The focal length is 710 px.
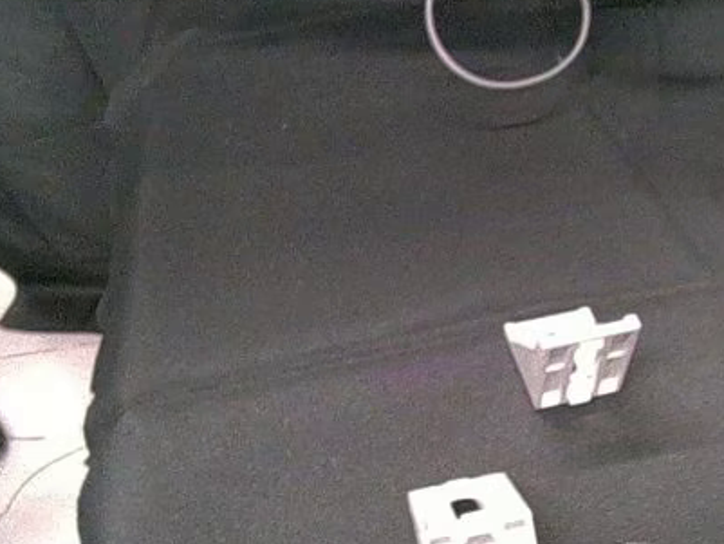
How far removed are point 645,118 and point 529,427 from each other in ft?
0.672

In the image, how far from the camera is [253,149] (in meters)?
0.387

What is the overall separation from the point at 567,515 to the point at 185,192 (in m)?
0.242

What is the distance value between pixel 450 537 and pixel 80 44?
887mm

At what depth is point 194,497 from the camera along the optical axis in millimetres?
252

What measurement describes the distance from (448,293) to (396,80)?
0.543ft

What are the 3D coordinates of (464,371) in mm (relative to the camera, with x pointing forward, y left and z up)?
(277, -41, -39)

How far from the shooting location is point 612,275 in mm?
303

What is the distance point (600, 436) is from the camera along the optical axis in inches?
9.84

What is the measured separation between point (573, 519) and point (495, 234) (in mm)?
140

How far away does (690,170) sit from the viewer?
1.128 feet

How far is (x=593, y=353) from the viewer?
23.8cm

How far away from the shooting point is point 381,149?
0.377 m

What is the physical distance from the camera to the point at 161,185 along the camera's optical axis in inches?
14.75

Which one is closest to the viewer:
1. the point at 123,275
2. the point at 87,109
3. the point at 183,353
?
the point at 183,353

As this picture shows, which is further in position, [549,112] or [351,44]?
[351,44]

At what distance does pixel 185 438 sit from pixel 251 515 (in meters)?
0.044

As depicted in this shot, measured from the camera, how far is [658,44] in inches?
16.64

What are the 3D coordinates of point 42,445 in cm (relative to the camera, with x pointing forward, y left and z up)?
(107.7, 47.0, -25.8)

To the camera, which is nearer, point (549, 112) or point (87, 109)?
point (549, 112)

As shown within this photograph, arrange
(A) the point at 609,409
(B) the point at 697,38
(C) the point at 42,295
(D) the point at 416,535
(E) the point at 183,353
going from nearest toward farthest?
(D) the point at 416,535 → (A) the point at 609,409 → (E) the point at 183,353 → (B) the point at 697,38 → (C) the point at 42,295

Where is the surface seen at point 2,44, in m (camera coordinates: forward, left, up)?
(0.921, 0.433, 0.274)

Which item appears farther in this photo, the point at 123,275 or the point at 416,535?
the point at 123,275
